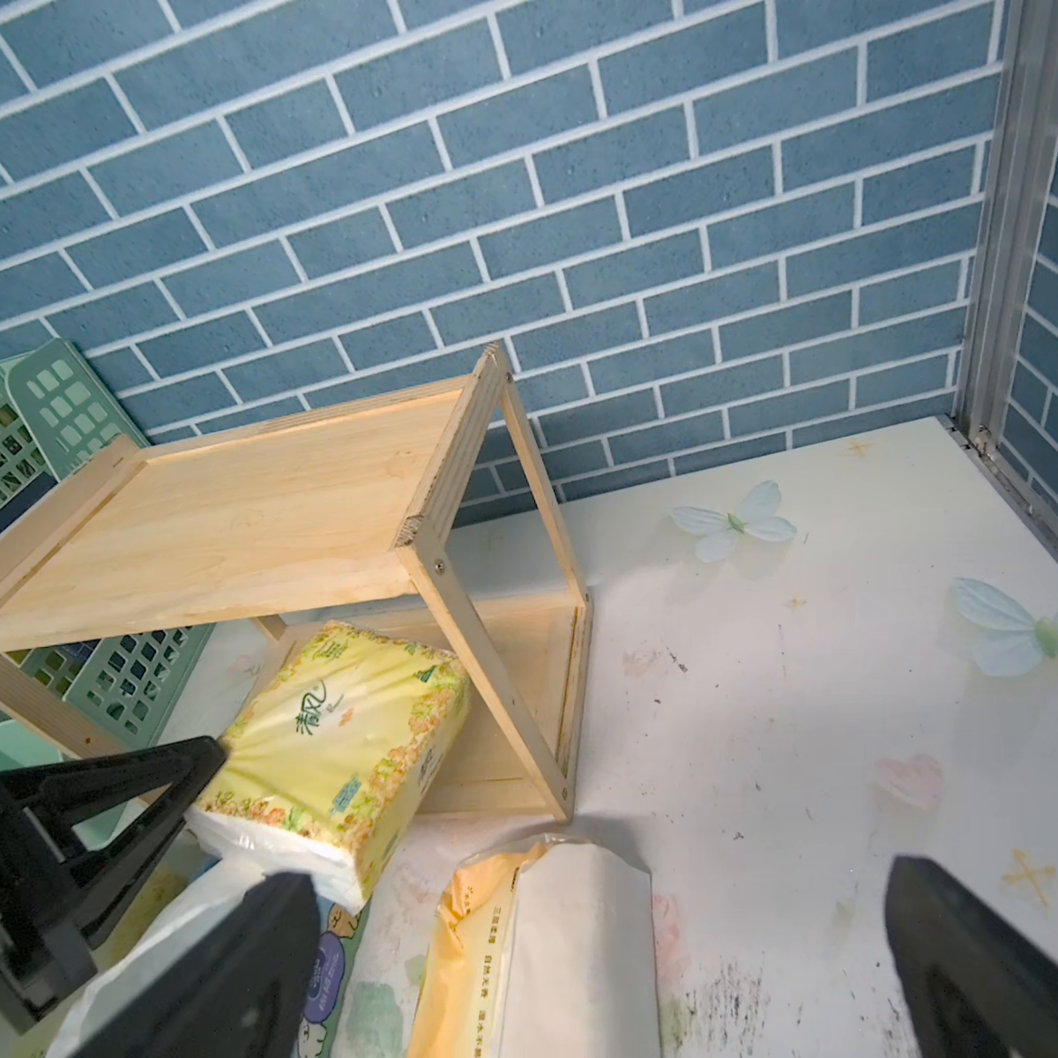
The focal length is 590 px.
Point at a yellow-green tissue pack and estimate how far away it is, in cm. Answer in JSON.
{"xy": [339, 740], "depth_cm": 29.6}
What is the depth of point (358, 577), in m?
0.261
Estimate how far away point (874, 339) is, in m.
0.564
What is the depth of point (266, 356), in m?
0.568
